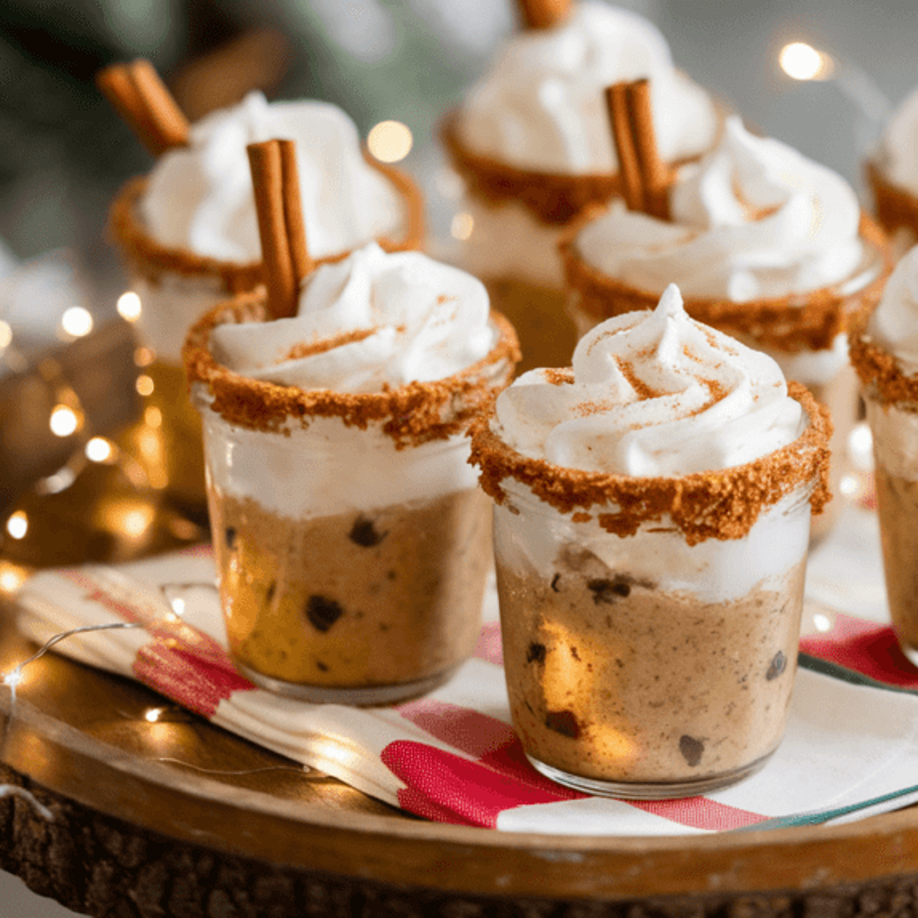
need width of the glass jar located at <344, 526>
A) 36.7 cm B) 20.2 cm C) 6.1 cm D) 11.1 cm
C)
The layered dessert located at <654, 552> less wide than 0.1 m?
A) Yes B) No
A)
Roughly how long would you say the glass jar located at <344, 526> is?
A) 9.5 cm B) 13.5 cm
A)
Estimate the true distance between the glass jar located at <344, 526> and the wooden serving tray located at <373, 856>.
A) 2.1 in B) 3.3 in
B)
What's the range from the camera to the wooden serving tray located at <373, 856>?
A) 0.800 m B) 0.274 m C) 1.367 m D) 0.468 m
D)
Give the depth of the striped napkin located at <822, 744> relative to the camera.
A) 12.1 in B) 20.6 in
B)
